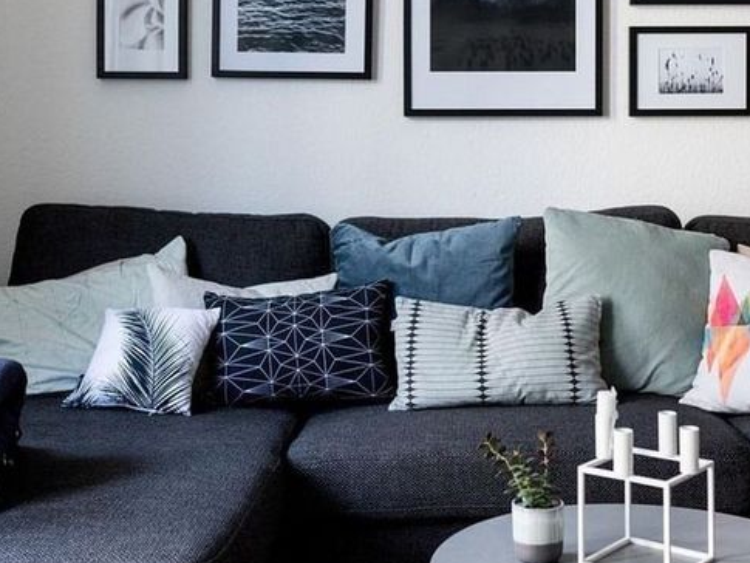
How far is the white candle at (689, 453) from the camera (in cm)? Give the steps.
Opposite edges: (689, 425), (689, 474)
Real span: about 7.7 cm
Span in pixels = 474 - 425 = 49 px
Focal length: about 1290 px
Depth = focal length * real span / span in pixels = 1290 * 7.7 / 49 = 202.7 cm
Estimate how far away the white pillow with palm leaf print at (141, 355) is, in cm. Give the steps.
Opposite edges: (65, 404), (219, 311)
Real span: about 39.5 cm
Span in pixels = sqrt((219 - 65)^2 + (404 - 311)^2) = 180 px
Depth = focal length * real span / span in pixels = 1290 * 39.5 / 180 = 283.1 cm
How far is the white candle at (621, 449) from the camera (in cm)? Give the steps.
Opposite edges: (623, 427), (623, 478)
Real span: about 8.1 cm
Span in pixels = 478 - 427 = 51 px
Depth = focal length * real span / span in pixels = 1290 * 8.1 / 51 = 204.9 cm
